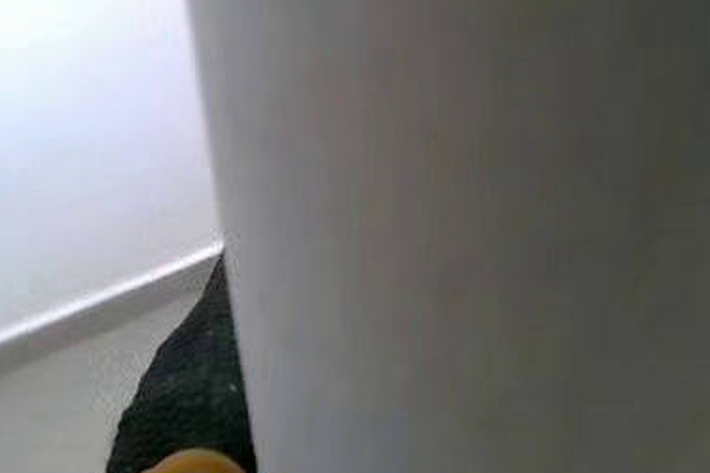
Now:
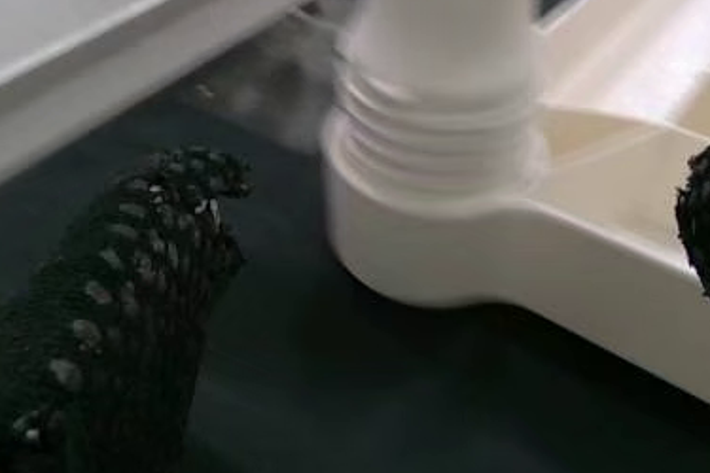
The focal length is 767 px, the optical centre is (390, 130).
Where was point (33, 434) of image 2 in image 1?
on the gripper
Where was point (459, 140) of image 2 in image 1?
out of view
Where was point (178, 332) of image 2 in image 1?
on the gripper
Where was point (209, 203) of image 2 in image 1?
on the gripper
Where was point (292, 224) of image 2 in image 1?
out of view
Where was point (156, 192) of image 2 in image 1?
on the gripper
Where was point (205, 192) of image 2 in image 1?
on the gripper
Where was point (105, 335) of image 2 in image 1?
on the gripper
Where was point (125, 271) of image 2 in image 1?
on the gripper
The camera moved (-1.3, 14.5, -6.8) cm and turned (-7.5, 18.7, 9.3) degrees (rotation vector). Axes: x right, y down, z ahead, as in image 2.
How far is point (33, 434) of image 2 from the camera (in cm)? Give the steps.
Match in image 1: it moves with the camera, so can't triangulate
Depth by eye: about 5.7 cm
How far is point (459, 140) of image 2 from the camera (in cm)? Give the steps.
Match in image 1: out of view, so can't triangulate
Depth by eye: about 17.4 cm
